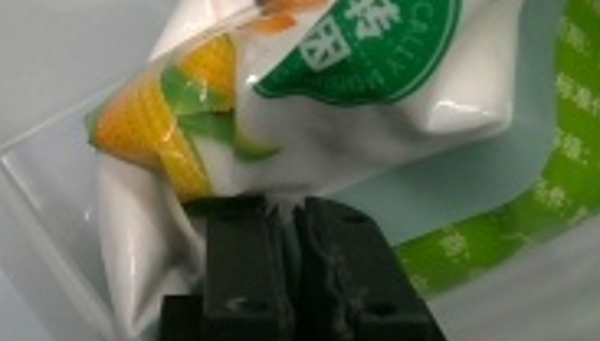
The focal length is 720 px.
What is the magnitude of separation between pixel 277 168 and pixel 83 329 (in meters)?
0.075

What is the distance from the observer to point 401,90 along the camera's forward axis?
0.225 feet

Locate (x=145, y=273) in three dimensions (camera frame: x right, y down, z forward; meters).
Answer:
(-0.018, 0.012, 0.081)

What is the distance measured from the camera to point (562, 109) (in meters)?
0.089

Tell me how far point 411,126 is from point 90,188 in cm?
10.2

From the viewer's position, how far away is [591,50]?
3.51 inches

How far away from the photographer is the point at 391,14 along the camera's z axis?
0.067 m

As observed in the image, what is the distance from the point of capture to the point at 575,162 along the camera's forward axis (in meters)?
0.090

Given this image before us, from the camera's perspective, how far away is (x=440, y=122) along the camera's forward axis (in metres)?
0.073

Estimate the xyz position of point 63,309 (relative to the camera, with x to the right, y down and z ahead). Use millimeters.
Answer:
(-48, 28, 139)

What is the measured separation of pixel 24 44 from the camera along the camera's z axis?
16.9 cm

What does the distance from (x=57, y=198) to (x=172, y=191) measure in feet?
0.260

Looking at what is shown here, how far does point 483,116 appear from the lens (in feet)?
0.243

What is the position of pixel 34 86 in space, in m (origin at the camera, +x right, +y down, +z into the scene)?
(-0.063, -0.020, 0.164)

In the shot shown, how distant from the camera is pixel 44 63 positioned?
6.63 inches
